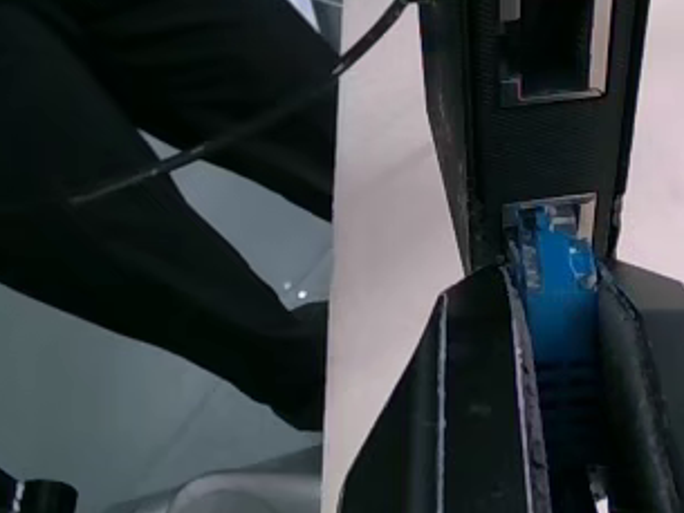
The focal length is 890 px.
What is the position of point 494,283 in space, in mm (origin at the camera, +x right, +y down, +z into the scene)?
(15, 3, 83)

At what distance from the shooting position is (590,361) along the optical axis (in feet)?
0.27

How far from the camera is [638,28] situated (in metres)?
0.08

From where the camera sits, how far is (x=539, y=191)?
0.09 m

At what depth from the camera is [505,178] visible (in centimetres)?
9.2

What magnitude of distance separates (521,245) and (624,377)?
0.03m

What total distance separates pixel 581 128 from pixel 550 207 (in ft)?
0.04

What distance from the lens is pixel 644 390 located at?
6.6cm

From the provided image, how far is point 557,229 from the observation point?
3.76 inches

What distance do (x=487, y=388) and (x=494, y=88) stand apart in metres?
0.03

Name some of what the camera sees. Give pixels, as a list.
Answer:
- blue Ethernet cable (557, 283)

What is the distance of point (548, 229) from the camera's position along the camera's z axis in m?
0.10

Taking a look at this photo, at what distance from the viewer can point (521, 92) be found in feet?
0.28

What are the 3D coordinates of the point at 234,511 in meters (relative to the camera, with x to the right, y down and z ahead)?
(-0.049, 0.120, 0.429)
